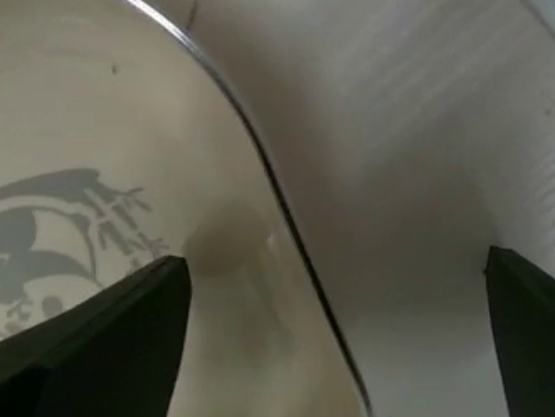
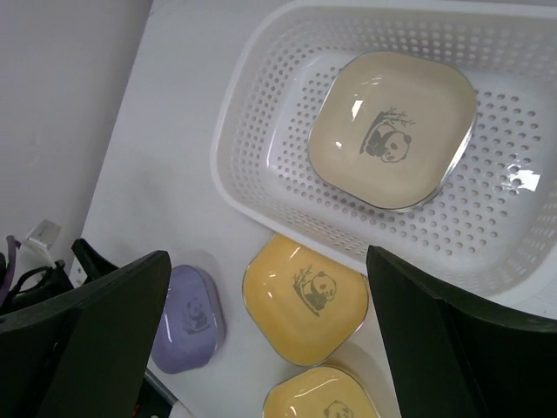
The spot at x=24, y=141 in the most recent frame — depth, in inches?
23.8 inches

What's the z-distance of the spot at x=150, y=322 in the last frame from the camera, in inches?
4.9 inches

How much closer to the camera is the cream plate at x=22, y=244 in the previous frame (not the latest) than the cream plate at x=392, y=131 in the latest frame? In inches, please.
7.8 inches

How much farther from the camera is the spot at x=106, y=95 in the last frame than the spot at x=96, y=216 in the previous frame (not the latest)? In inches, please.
20.7 inches

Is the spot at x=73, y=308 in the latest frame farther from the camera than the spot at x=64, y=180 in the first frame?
No

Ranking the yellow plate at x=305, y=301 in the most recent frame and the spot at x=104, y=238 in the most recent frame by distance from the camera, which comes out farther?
The spot at x=104, y=238 in the most recent frame

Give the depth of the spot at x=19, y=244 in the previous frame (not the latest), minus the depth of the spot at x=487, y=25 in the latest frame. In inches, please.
-4.5 inches

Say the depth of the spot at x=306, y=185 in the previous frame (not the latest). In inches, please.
5.8 inches

